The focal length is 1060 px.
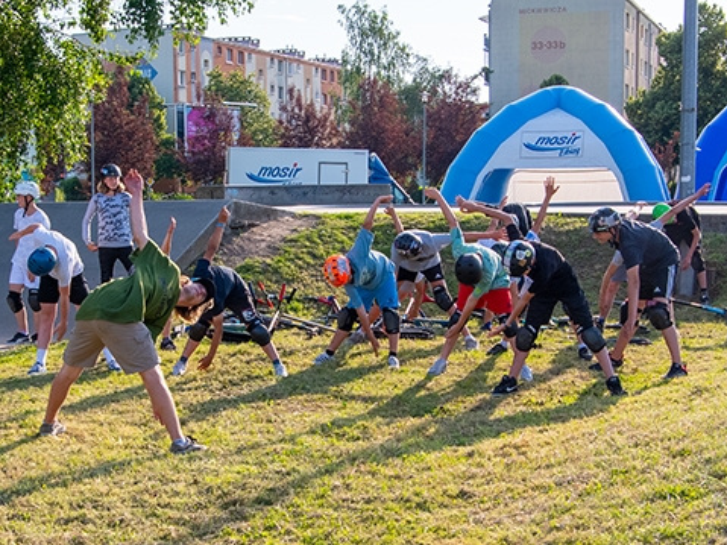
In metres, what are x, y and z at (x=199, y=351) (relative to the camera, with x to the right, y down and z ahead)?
(-1.76, 0.85, 11.31)

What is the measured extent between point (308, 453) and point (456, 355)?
3.99 metres

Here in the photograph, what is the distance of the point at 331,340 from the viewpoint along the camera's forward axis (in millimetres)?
11176

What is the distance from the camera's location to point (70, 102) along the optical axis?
16.3 metres

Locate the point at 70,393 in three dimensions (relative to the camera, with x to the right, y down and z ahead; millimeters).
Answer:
(-2612, 1083, 9255)

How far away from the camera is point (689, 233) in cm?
1380

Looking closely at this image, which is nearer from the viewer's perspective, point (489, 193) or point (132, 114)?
point (489, 193)

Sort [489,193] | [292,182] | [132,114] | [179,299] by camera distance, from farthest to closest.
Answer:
[132,114], [292,182], [489,193], [179,299]

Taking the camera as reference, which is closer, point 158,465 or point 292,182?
point 158,465

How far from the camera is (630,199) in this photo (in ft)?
74.0

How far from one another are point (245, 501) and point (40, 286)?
15.2 ft

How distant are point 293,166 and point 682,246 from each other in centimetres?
2331

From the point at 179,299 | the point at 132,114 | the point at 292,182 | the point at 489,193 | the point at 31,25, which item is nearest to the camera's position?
the point at 179,299

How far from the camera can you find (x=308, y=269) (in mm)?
15023

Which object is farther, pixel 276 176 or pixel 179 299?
pixel 276 176

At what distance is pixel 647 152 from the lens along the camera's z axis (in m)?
22.2

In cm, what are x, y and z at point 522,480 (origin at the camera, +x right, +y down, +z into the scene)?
(98, 129, 664)

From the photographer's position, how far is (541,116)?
22.9 metres

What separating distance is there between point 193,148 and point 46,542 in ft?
149

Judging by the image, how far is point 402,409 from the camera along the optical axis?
8.90 m

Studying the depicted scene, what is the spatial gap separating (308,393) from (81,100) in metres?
9.09

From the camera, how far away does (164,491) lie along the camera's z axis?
6.50 metres

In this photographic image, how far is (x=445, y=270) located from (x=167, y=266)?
8928mm
